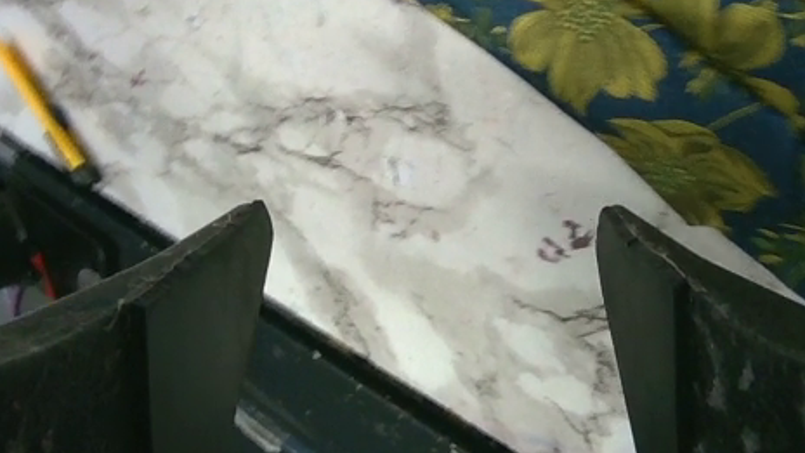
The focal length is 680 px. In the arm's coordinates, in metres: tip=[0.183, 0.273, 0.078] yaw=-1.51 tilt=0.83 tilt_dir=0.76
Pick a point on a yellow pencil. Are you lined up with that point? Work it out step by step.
Yellow pencil: at (52, 120)
Where the gripper would land, going straight down: (563, 153)
Offset right in the picture ≈ -0.287 m
Offset up in the picture ≈ -0.024 m (measured parallel to the ground, though from here the point appears above the landing spot)
Picture right, in the arm's axes = (cos(yaw), sin(yaw)) = (cos(-1.51), sin(-1.51)) = (0.061, -0.998)
Picture up, in the arm's axes = (-sin(yaw), cos(yaw)) = (0.998, 0.061)
Move = offset right × picture right + offset up × picture up = -0.287 × (0.061, -0.998) + (-0.024) × (0.998, 0.061) = (-0.041, 0.285) m
Goal = tip + move = (0.183, 0.273) + (-0.041, 0.285) = (0.142, 0.558) m
Length of the move = √((-0.041)² + 0.285²) = 0.288 m
Lined up (within 0.02 m)? 0.288 ≥ 0.02, so no
